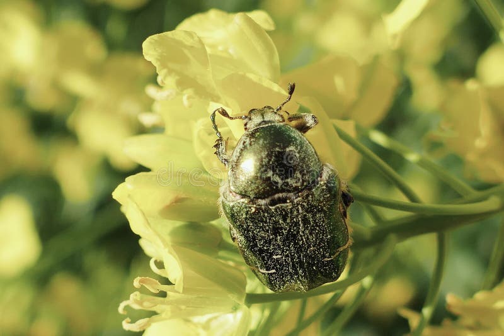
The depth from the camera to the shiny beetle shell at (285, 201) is 3 inches.
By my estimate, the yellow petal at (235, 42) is 3 inches from the camera.
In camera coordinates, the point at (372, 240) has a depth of 3 inches.
